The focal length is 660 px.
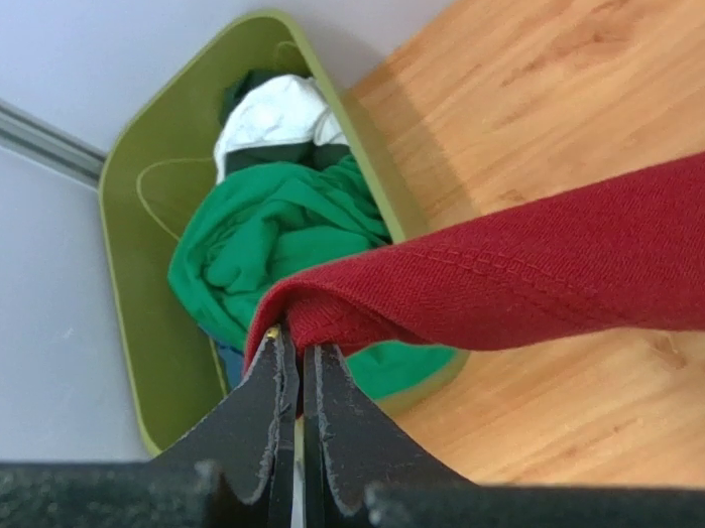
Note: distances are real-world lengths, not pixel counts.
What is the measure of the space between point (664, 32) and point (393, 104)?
0.852 ft

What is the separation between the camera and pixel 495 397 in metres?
0.550

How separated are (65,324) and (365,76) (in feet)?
1.374

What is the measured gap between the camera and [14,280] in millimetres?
535

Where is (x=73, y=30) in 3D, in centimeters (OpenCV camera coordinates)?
(-25.4, -21.2, 57.4)

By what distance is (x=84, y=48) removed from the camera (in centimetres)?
59.2

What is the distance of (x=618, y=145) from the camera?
55.7 cm

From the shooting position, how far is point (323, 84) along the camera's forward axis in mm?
530

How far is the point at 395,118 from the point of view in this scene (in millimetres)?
697

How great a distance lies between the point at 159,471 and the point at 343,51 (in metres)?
0.710

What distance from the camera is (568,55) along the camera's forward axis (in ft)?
1.990

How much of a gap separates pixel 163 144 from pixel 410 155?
10.43 inches

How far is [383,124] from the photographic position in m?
0.704

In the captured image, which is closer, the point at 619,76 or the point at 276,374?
the point at 276,374

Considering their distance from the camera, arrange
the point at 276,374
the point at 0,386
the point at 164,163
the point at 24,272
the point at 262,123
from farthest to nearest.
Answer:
the point at 164,163 > the point at 262,123 > the point at 24,272 > the point at 0,386 > the point at 276,374

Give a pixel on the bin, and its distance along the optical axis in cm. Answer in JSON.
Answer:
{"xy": [133, 198], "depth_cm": 69.4}

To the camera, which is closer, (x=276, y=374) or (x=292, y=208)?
(x=276, y=374)

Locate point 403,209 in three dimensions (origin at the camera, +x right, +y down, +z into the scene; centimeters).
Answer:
(3.9, -4.3, 51.6)
